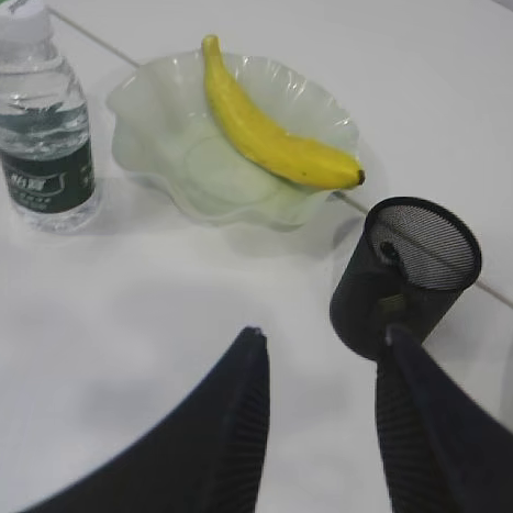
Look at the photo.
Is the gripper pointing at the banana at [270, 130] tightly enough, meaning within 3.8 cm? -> No.
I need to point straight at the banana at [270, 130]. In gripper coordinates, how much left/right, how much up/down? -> Move the gripper 3.9 cm left and 5.1 cm down.
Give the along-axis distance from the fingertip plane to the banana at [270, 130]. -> 39.4 cm from the fingertips.
